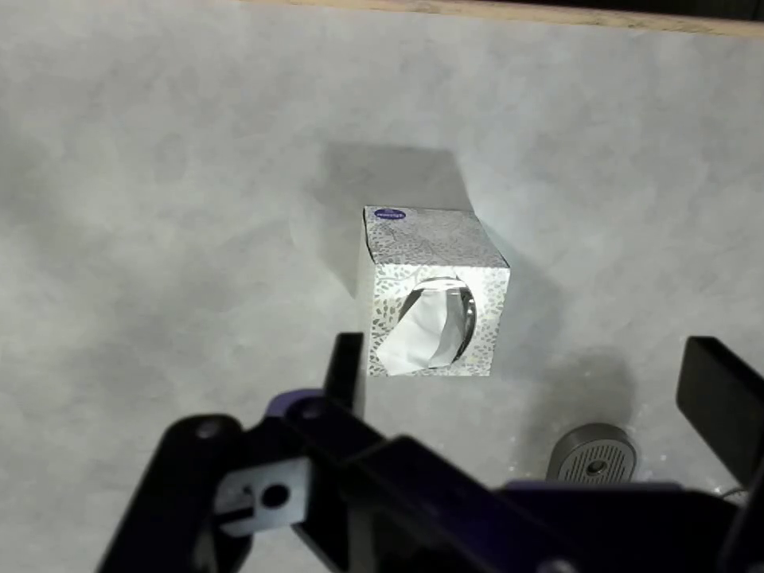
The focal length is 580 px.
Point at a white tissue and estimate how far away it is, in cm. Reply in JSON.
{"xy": [419, 347], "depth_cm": 46.6}
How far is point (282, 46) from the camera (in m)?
0.495
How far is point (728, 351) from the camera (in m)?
0.146
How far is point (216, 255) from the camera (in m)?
0.575
